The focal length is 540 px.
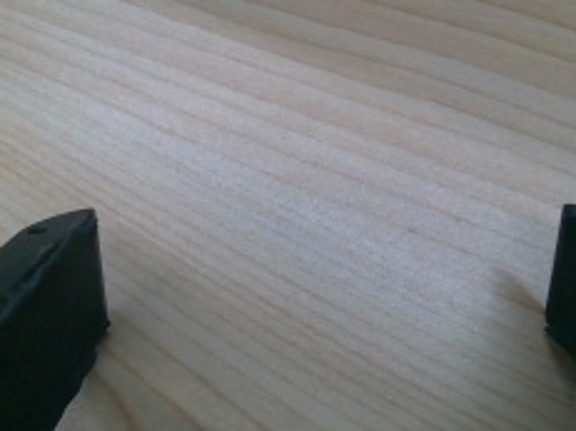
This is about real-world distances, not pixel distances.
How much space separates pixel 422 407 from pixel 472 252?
0.032m

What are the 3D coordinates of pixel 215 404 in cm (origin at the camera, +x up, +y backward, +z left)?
(-3.3, -9.5, 1.3)

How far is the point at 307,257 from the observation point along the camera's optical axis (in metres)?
0.108

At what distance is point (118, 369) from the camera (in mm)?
97

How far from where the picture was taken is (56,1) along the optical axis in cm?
13.8

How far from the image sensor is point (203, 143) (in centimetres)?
11.9

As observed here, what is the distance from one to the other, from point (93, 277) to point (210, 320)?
0.026 meters

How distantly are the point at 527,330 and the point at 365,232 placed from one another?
0.115ft

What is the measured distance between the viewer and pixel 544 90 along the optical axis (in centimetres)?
12.7

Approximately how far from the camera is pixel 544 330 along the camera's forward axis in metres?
0.102

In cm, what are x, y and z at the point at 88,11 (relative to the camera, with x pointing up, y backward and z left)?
(5.3, -13.7, 5.1)

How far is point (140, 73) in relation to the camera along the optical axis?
0.128 m

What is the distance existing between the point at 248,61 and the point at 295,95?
0.015m

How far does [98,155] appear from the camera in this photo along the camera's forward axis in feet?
0.385

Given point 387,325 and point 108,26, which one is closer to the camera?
point 387,325

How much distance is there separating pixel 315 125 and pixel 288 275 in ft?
0.118

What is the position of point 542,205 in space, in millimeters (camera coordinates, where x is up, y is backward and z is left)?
(2, -114, -53)

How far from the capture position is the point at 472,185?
11.5cm

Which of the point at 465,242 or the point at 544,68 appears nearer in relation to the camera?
the point at 465,242

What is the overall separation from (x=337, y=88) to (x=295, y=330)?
0.190 feet
